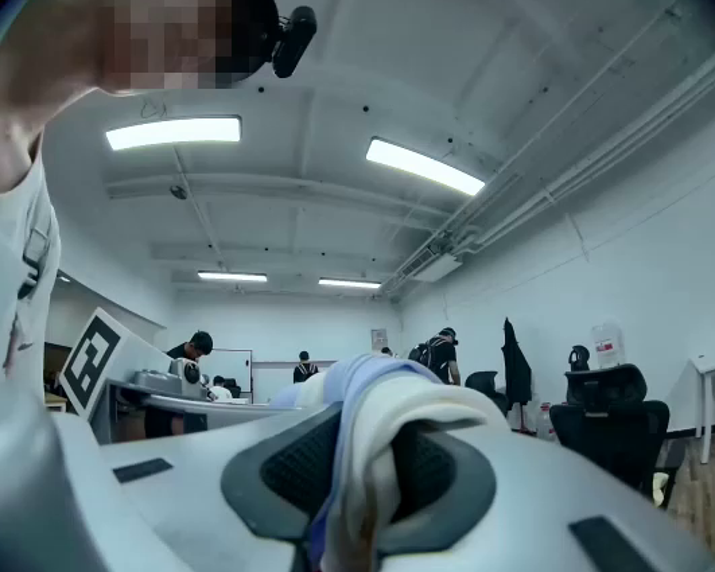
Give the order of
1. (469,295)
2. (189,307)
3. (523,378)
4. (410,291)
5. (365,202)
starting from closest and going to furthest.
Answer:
(523,378), (365,202), (469,295), (189,307), (410,291)

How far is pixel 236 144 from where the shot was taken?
180.8cm

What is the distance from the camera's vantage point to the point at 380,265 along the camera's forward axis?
4.178 metres

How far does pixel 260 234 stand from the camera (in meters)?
3.093

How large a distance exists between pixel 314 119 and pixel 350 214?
123.7cm

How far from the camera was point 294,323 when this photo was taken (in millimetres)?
4172

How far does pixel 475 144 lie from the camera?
6.281 ft

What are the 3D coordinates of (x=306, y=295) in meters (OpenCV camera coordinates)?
(-1.154, 0.208, 4.493)

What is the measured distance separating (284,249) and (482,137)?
3.360 m

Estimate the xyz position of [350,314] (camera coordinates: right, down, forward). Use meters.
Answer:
(-0.160, 0.661, 4.682)

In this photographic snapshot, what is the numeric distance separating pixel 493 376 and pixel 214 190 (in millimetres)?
3281

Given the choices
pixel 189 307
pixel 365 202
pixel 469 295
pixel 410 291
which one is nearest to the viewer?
pixel 365 202

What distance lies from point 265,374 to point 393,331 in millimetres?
3086

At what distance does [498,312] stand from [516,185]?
5.911ft

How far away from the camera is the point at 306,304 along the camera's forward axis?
4.410 meters

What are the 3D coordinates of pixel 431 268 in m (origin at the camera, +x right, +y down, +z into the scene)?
(1.235, -0.301, 3.254)

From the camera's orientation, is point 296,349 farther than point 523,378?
Yes

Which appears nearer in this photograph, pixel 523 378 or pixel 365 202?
pixel 523 378

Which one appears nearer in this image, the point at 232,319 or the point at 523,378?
the point at 523,378

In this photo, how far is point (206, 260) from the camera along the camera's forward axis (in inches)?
125.66

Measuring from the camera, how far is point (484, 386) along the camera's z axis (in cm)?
108.2

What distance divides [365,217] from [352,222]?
0.739 feet

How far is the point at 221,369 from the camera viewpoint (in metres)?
3.339
